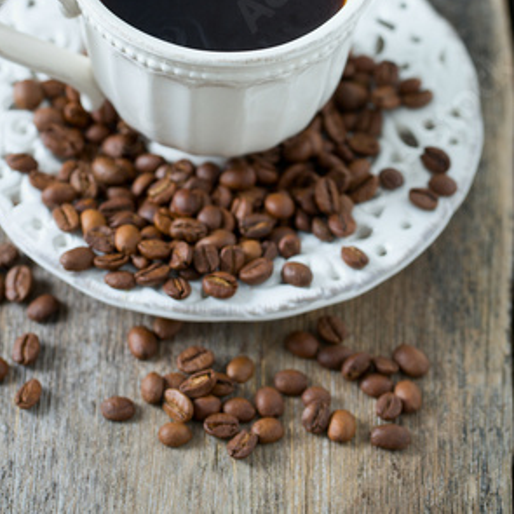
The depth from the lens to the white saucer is 0.405 m.
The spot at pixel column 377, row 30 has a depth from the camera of 0.467 m.
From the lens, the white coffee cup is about 0.383 m away.
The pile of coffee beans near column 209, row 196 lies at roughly 0.426 m from the camera.
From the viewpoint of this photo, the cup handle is 0.410 m away.
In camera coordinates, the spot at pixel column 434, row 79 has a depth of 0.455 m.
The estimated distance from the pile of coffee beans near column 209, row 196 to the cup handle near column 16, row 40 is 0.070 m.
